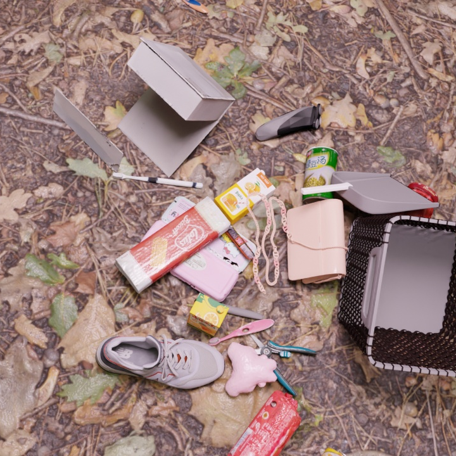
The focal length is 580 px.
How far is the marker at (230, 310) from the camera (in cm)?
113.4
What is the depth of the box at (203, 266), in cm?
115.3
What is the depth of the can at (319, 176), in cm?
122.0
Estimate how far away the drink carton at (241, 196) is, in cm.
120.0
